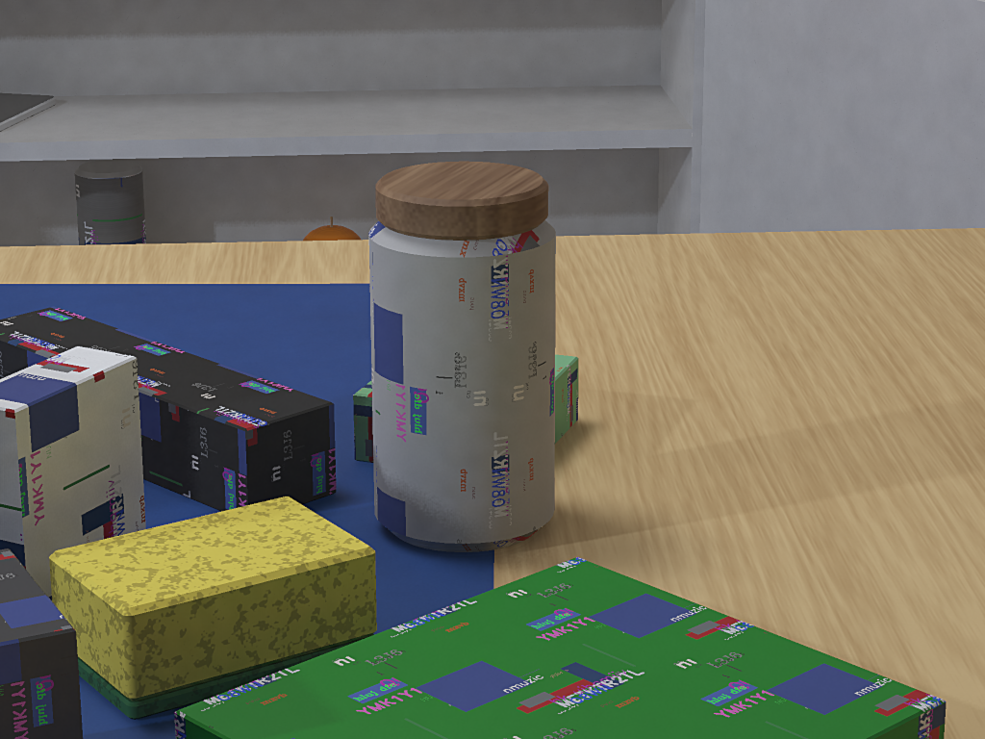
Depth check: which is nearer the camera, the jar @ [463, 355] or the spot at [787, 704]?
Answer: the spot at [787, 704]
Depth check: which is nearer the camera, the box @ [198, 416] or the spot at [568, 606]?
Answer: the spot at [568, 606]
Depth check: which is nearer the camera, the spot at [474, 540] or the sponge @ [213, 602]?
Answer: the sponge @ [213, 602]
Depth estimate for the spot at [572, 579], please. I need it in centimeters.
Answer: 80.0 centimeters
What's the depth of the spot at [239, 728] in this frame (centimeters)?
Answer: 69.6 centimeters
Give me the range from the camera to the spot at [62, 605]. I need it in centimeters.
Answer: 78.8 centimeters
